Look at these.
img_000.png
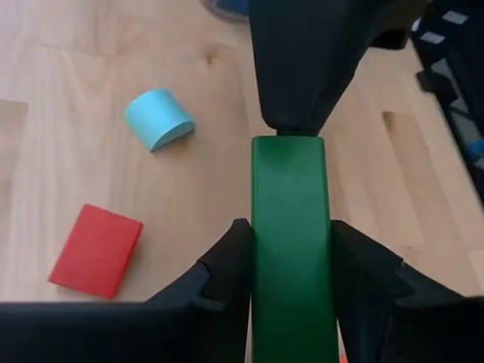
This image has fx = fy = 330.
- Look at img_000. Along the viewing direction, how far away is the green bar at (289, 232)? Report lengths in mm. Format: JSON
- {"result_mm": 94}
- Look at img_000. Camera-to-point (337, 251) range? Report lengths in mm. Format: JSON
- {"result_mm": 86}
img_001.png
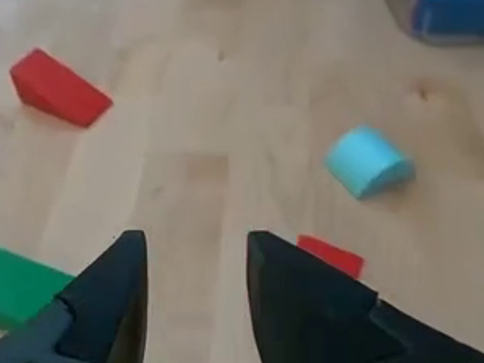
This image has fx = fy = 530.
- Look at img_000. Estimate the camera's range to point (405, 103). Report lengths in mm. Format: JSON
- {"result_mm": 331}
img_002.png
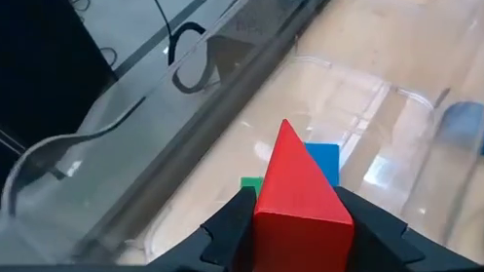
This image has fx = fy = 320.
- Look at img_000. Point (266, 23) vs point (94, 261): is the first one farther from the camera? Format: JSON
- {"result": false}
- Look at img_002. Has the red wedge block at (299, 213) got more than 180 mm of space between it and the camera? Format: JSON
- {"result": false}
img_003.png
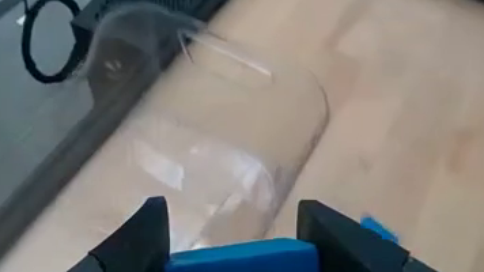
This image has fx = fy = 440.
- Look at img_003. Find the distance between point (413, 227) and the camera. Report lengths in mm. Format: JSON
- {"result_mm": 357}
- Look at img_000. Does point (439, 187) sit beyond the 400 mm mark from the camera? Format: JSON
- {"result": false}
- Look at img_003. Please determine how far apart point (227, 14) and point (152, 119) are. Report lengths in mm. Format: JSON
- {"result_mm": 154}
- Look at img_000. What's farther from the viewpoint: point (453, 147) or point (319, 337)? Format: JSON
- {"result": "point (453, 147)"}
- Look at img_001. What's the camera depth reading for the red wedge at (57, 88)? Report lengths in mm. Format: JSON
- {"result_mm": 324}
